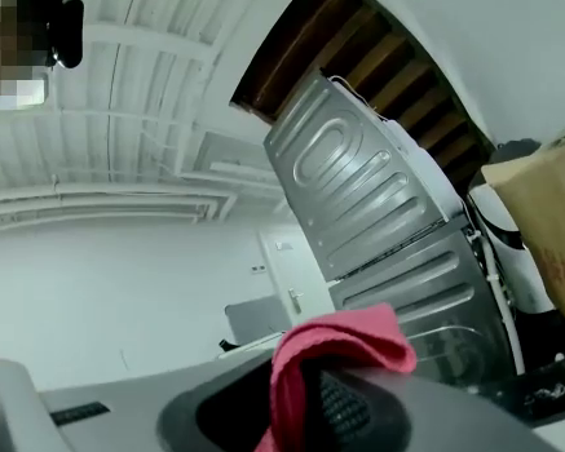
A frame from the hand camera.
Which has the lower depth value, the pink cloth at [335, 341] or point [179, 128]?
the pink cloth at [335, 341]
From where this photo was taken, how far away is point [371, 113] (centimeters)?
approximately 64.9 cm
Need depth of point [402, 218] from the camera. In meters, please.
approximately 0.519 m
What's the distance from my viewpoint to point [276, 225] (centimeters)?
approximately 303.3 cm
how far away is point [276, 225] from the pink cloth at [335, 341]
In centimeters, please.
approximately 295.4 cm
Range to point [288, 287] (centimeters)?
approximately 245.1 cm
